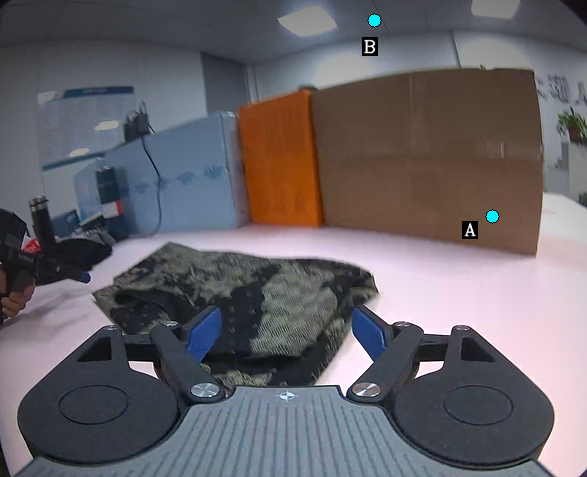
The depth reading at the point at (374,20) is two hundred fifty-four centimetres.
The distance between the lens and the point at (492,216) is thirty-three centimetres.
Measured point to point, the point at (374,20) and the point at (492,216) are three hundred seventy-six centimetres apart.
